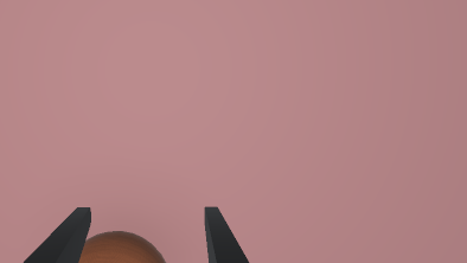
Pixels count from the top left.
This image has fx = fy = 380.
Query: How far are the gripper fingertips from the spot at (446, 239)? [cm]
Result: 16.5 cm
